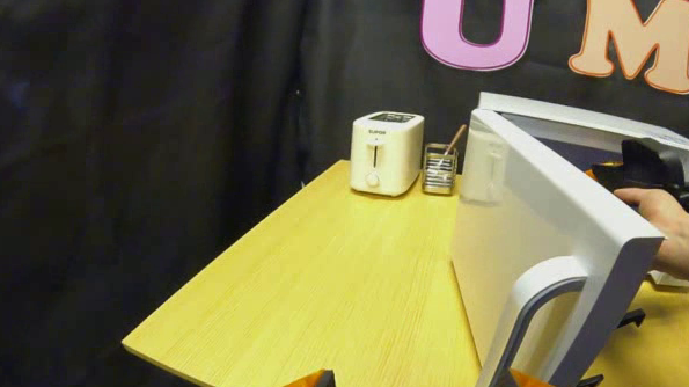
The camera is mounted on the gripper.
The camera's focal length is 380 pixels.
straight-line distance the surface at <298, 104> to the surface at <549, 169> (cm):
81
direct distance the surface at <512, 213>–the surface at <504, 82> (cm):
66
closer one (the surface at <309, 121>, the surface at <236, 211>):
surface at <236, 211>
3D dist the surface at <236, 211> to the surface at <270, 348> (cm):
52
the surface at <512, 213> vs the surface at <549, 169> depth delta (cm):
5
